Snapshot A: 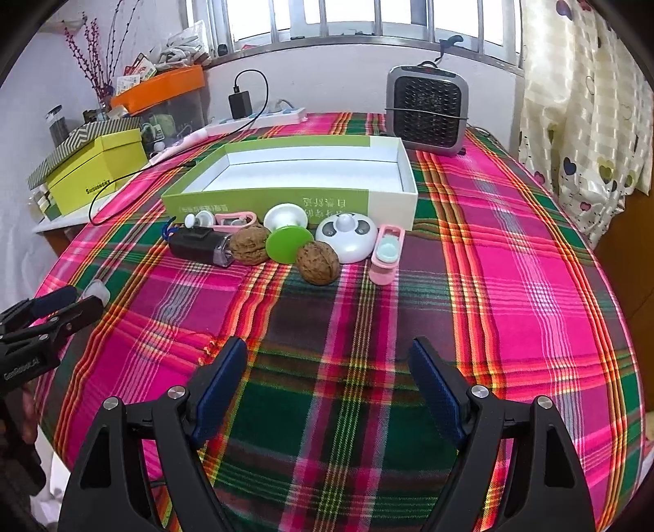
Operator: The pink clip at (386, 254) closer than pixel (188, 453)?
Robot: no
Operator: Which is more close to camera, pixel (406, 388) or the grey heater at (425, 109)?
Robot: pixel (406, 388)
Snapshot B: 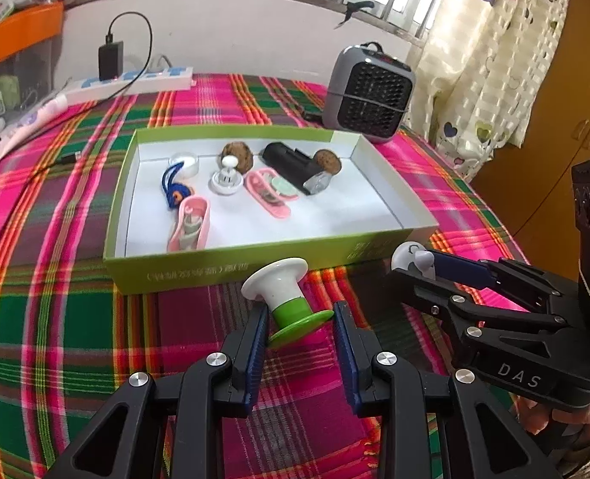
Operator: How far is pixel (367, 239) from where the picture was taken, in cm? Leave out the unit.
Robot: 17.1
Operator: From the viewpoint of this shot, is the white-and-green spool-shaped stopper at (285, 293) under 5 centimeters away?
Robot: no
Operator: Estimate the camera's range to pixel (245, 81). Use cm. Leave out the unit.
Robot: 43.8
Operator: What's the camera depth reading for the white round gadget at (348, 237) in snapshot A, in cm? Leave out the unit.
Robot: 17.2
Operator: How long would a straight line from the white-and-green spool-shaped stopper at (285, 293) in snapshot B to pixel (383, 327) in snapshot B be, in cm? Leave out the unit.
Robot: 9.0
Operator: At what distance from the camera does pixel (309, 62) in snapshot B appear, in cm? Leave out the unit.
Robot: 54.0
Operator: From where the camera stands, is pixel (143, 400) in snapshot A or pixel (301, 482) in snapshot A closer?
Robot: pixel (301, 482) in snapshot A
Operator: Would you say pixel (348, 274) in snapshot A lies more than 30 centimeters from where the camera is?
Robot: no
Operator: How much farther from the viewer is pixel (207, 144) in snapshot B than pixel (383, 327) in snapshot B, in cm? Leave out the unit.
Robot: 6.2
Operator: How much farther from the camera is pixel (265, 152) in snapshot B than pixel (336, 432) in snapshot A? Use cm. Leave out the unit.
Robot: 13.8
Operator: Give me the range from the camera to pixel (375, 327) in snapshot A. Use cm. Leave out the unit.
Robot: 14.2
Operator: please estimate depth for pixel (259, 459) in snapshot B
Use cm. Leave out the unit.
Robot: 9.6
